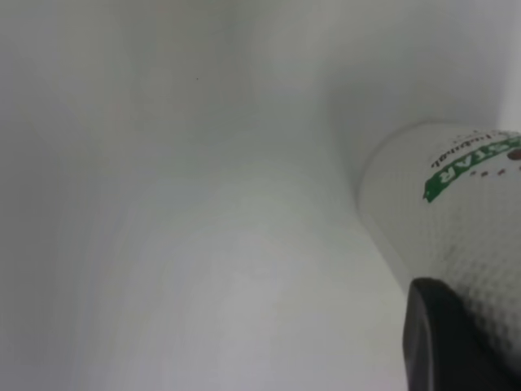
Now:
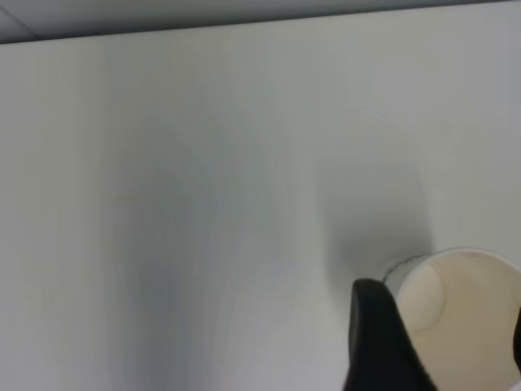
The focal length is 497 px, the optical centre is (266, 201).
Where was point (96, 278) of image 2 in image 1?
out of view
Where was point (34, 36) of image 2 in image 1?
out of view
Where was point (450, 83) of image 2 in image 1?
out of view
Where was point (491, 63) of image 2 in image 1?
out of view
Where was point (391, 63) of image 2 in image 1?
out of view
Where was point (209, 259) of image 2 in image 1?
[39, 77]
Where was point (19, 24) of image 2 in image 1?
out of view
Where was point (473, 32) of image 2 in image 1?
out of view
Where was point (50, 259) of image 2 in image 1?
out of view
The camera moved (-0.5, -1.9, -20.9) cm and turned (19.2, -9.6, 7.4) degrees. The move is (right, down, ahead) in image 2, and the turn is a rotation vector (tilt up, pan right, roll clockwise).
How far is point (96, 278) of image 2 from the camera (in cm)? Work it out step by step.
In image 1: out of view, so can't triangulate
Depth: about 40.0 cm
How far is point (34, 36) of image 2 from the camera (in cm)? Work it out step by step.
In image 1: out of view, so can't triangulate
Depth: about 42.9 cm
